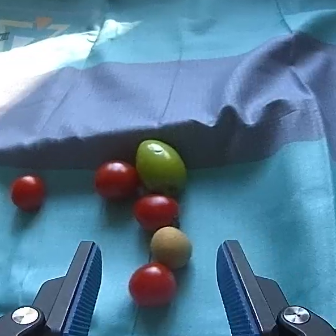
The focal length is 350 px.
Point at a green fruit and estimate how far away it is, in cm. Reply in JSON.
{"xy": [159, 164], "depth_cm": 24.5}
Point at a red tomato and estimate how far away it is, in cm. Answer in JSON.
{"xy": [152, 284], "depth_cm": 19.5}
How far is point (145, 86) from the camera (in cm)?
33.1
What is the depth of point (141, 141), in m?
0.269
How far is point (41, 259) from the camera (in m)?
0.243
